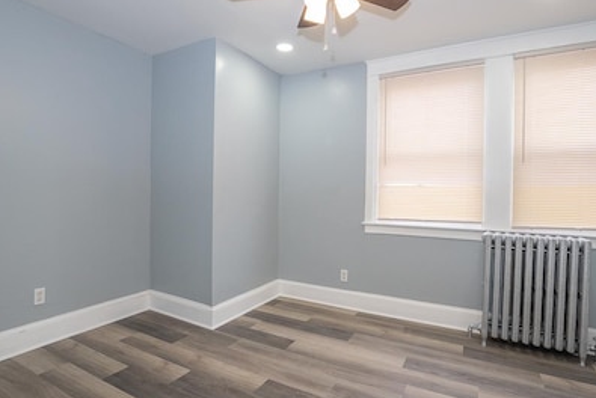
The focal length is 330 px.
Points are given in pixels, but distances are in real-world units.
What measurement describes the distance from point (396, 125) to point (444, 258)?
133 centimetres

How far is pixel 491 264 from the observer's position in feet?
8.92

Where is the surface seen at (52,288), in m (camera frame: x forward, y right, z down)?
(2.47, -1.92, 0.70)

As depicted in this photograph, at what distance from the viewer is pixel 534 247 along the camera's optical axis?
2570 mm

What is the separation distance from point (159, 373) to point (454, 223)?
2.68 m

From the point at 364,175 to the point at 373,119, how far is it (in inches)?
21.9

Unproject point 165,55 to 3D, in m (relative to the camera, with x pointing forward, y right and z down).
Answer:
(3.09, -1.28, -1.38)

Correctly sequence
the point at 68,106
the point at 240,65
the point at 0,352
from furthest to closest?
the point at 240,65 → the point at 68,106 → the point at 0,352

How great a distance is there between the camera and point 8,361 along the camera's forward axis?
216cm

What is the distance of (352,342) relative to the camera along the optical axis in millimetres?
2617

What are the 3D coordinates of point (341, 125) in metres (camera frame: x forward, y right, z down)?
(3.39, 0.44, -0.76)

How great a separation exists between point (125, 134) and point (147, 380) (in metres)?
2.09

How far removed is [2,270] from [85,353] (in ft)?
2.68

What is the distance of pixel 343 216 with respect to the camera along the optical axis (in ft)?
11.1

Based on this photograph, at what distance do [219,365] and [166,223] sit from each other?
1.46 meters

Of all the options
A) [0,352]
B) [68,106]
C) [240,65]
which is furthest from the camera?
[240,65]

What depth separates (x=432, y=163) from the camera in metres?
3.11

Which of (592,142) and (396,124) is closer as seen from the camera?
(592,142)

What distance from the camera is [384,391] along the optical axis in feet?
6.56

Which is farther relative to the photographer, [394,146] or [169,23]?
[394,146]

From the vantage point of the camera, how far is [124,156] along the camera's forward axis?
2971 millimetres

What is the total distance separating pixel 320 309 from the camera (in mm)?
3314

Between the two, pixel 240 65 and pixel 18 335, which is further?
pixel 240 65
